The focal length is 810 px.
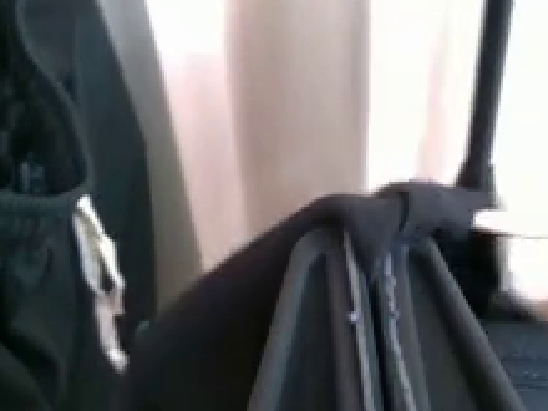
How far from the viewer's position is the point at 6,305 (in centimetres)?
38.0

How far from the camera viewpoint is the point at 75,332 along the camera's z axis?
469mm

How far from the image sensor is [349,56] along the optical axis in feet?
2.615

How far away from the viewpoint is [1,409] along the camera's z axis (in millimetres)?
361

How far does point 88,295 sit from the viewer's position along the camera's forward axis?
0.487 metres

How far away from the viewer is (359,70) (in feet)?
2.630

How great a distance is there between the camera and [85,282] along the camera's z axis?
480 millimetres

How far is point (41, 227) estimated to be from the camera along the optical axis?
37.4 cm

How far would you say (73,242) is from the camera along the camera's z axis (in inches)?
17.99
